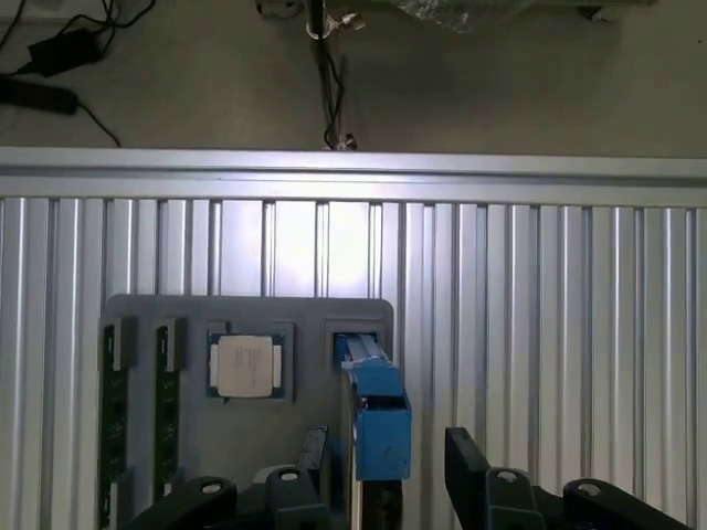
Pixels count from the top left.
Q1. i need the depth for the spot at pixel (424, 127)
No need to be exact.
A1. 117 cm

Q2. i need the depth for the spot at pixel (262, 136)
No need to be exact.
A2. 117 cm

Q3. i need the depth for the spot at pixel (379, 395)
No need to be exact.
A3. 16 cm

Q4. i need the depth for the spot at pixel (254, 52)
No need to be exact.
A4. 118 cm

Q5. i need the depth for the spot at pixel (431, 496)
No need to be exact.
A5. 32 cm

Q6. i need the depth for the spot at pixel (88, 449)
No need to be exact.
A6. 31 cm

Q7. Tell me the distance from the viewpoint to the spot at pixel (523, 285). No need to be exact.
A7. 32 cm

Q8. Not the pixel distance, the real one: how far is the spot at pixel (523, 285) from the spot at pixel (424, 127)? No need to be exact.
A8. 94 cm

